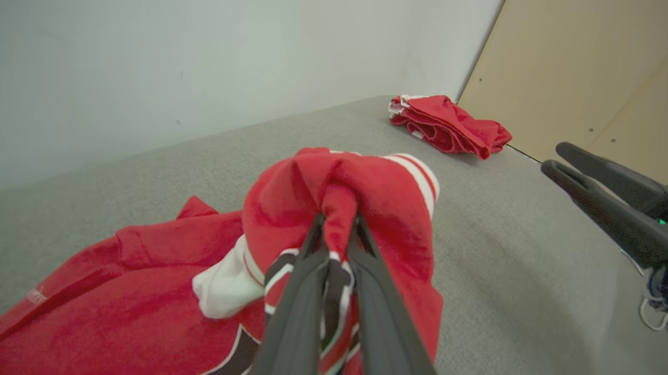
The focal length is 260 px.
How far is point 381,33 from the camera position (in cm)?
71.9

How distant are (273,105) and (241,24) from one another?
0.619ft

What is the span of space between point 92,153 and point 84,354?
44.7cm

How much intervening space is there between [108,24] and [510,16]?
138.5cm

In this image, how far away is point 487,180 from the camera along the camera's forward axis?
37.9 cm

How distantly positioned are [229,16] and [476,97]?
1256 millimetres

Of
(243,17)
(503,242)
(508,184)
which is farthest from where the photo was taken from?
(243,17)

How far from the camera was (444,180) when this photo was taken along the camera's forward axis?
35.7 cm

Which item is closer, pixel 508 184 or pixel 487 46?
pixel 508 184

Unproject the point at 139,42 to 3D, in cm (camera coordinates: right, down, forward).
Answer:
(-31.2, -22.2, 41.3)

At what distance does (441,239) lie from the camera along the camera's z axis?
0.884 feet

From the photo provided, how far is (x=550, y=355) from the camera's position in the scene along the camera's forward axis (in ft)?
0.652

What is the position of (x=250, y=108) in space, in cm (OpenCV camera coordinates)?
(-18.7, -16.4, 60.6)

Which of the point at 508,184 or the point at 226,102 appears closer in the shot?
the point at 508,184

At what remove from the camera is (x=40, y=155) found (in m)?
0.412

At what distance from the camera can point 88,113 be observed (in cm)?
42.5

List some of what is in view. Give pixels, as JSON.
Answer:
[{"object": "pale wood panel", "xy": [574, 68]}]

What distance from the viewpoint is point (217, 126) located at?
1.904 feet
